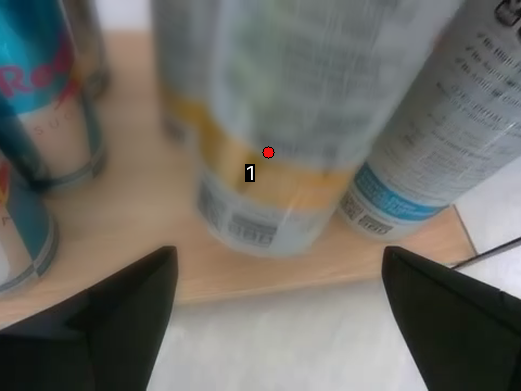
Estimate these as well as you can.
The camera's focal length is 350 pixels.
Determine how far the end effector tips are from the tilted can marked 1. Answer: Approx. 1.3 inches
